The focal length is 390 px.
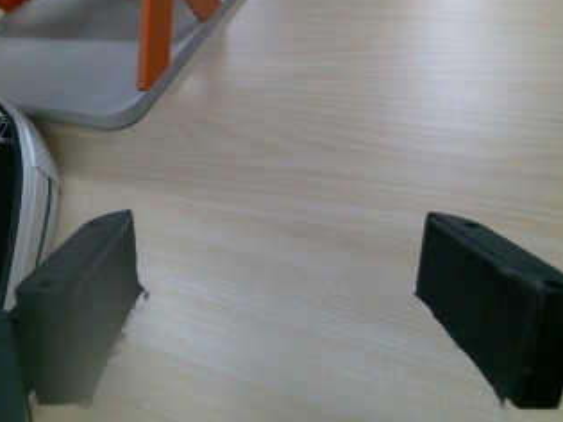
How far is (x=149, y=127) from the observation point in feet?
0.849

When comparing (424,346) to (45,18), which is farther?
(45,18)

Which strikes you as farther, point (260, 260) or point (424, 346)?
point (260, 260)

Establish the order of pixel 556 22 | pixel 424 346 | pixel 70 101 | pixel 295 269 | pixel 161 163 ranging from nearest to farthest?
pixel 424 346
pixel 295 269
pixel 161 163
pixel 70 101
pixel 556 22

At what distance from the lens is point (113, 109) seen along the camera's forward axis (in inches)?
10.06

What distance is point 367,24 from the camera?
12.98 inches

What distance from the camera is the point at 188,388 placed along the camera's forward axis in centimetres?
15.6

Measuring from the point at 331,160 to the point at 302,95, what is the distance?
2.59 inches

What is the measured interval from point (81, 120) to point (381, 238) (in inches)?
8.43

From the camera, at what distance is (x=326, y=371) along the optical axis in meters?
0.161

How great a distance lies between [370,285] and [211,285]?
0.075m

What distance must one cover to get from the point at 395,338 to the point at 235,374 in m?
0.069

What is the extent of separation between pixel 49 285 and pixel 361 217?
166 millimetres

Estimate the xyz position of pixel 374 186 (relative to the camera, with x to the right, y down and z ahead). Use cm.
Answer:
(5.1, -1.3, 22.0)

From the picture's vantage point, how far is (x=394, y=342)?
0.550 ft

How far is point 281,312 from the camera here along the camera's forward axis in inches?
6.95

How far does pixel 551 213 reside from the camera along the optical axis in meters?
0.206

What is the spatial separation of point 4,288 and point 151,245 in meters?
0.069

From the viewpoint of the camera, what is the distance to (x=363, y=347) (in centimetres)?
16.6

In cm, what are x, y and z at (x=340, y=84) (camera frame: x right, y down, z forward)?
(4.1, -8.9, 27.9)

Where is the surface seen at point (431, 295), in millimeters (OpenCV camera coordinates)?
(36, 21, 98)

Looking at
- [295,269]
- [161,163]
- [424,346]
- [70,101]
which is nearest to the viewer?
[424,346]

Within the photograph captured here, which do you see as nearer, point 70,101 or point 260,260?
point 260,260
